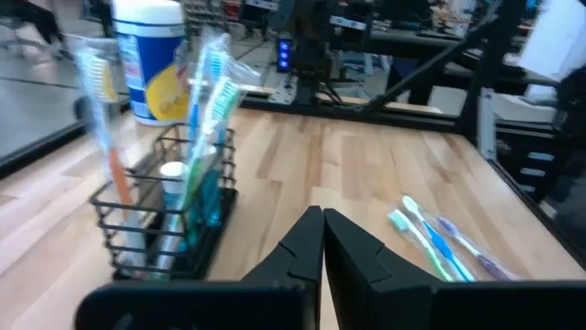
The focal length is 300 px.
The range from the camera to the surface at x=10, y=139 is 2113 mm.
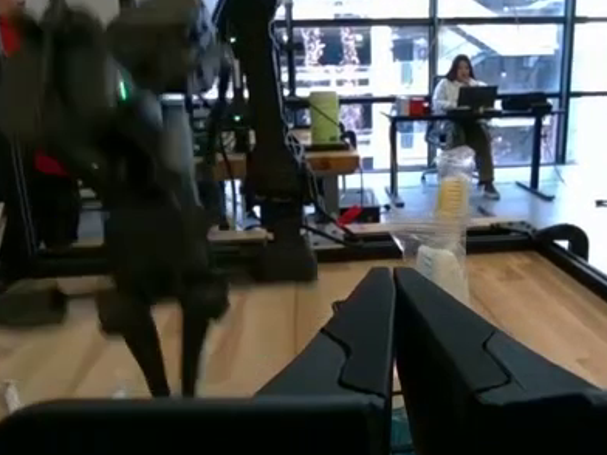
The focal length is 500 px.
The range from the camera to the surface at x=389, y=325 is 78 mm.
